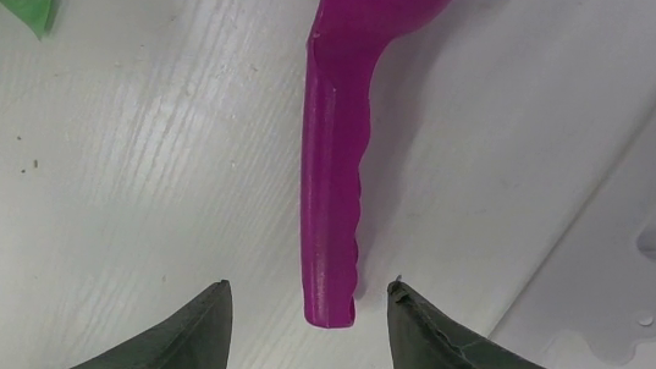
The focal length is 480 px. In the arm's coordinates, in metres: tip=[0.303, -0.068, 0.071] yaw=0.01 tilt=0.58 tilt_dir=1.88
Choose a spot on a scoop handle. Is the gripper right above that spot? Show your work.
Scoop handle: pixel (330, 224)
Going straight down, the gripper lands at: (328, 250)
Gap right in the image ≈ 0.001 m
Gap up in the image ≈ 0.010 m
Image right, in the arm's axes = (cos(yaw), sin(yaw)) = (cos(0.01), sin(0.01)) = (1.000, 0.010)
Image up, in the arm's axes = (-sin(yaw), cos(yaw)) = (-0.010, 1.000)
Move = gap right · image right + gap up · image up = 0.001 · (1.000, 0.010) + 0.010 · (-0.010, 1.000) = (0.001, 0.010) m
Goal = tip + move = (0.303, -0.068) + (0.001, 0.010) = (0.304, -0.058) m
Length of the move = √(0.001² + 0.010²) = 0.010 m
Lined up (within 0.02 m)? 0.010 < 0.02, so yes
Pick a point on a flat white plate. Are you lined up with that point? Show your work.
Flat white plate: pixel (608, 297)
Going straight down, the gripper lands at: (328, 250)
Gap right in the image ≈ 0.107 m
Gap up in the image ≈ -0.016 m
Image right, in the arm's axes = (cos(yaw), sin(yaw)) = (cos(0.01), sin(0.01)) = (1.000, 0.010)
Image up, in the arm's axes = (-sin(yaw), cos(yaw)) = (-0.010, 1.000)
Move = gap right · image right + gap up · image up = 0.107 · (1.000, 0.010) + (-0.016) · (-0.010, 1.000) = (0.107, -0.015) m
Goal = tip + move = (0.303, -0.068) + (0.107, -0.015) = (0.410, -0.083) m
Length of the move = √(0.107² + (-0.015)²) = 0.108 m
Lined up (within 0.02 m)? 0.108 ≥ 0.02, so no
